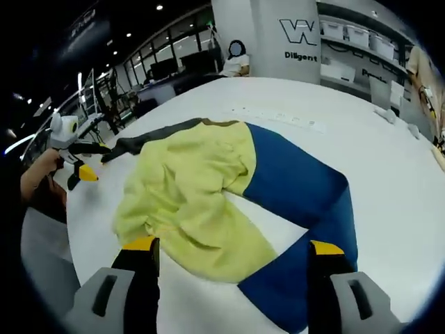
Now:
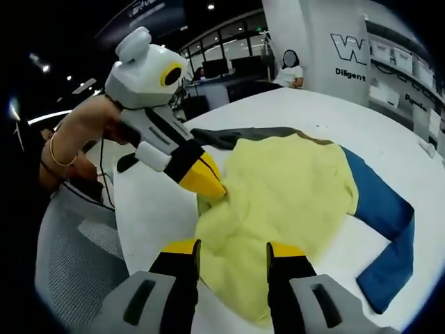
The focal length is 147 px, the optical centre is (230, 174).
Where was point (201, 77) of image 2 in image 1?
[150, 80]
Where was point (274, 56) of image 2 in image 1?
[220, 48]
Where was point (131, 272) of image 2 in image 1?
[76, 270]
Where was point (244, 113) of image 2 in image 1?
[168, 112]
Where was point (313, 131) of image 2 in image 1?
[227, 115]
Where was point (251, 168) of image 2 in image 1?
[148, 167]
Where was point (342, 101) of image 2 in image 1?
[281, 80]
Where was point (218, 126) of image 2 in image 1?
[141, 131]
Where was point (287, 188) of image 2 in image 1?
[171, 181]
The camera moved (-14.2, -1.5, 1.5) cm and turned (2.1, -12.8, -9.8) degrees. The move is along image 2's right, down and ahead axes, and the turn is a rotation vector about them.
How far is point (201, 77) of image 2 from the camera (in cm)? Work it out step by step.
Same point in image 1: (150, 80)
Lens distortion: too large to triangulate
Depth by eye ≈ 229.0 cm
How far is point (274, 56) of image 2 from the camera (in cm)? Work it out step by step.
Same point in image 1: (220, 48)
Lens distortion: too large to triangulate
Depth by eye ≈ 171.8 cm
